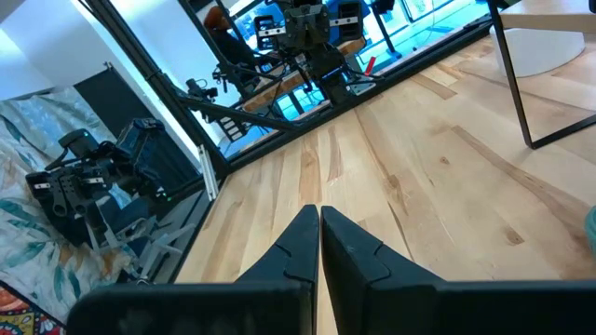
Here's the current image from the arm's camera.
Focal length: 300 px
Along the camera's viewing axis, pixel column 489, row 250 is 251 mm out.
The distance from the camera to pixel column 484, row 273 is 238 mm.
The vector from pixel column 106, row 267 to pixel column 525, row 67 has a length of 2719 mm.
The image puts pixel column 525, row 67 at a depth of 428 mm.
